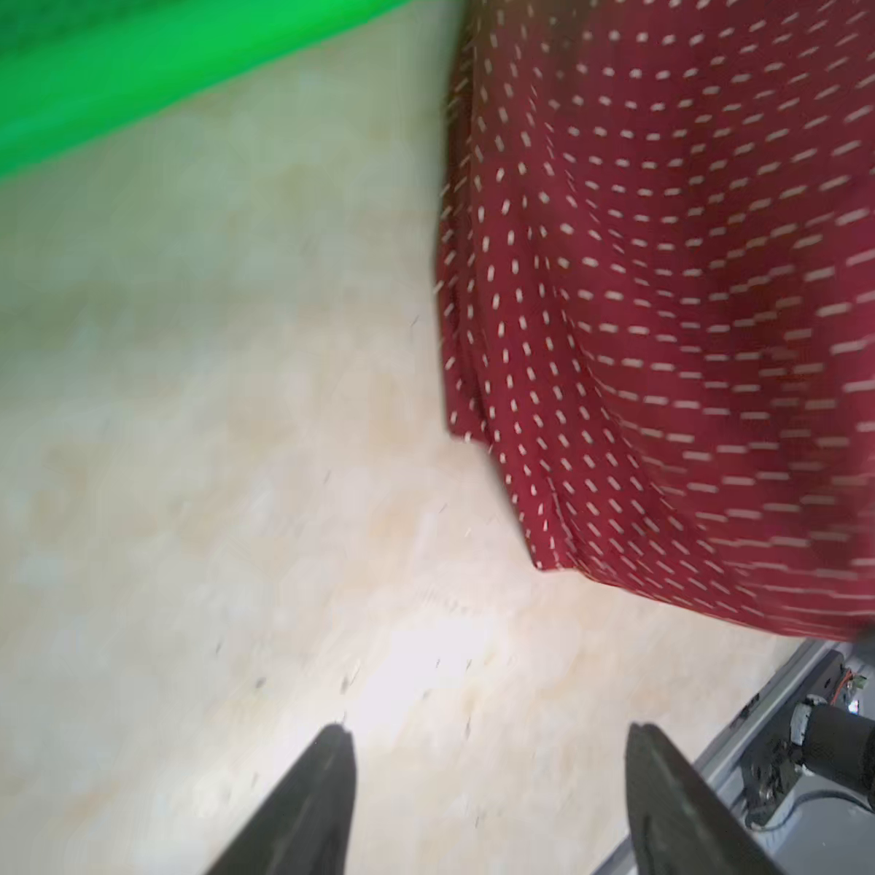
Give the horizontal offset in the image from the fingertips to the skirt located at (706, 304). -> 85 mm right
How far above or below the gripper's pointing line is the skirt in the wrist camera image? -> 53 mm up
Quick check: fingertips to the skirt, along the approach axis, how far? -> about 116 mm
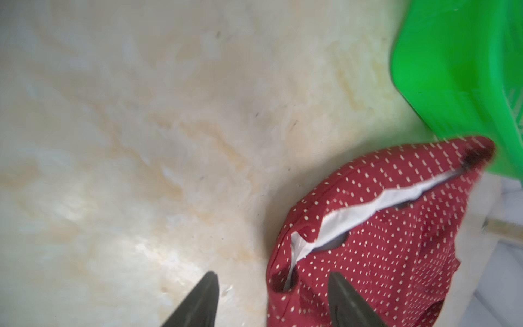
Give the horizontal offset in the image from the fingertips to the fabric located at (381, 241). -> 143 mm right
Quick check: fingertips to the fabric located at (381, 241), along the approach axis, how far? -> about 99 mm
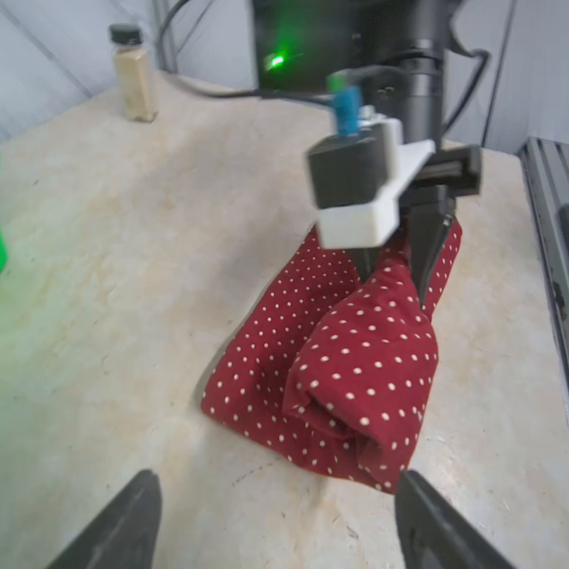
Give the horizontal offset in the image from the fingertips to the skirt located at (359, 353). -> 49 mm right
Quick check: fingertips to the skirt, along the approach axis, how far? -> about 69 mm
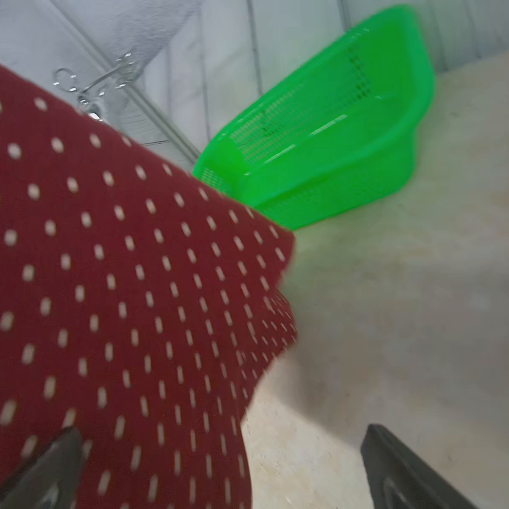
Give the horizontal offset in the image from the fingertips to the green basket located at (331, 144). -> 155 mm right
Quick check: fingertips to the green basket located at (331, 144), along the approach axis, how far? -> about 399 mm
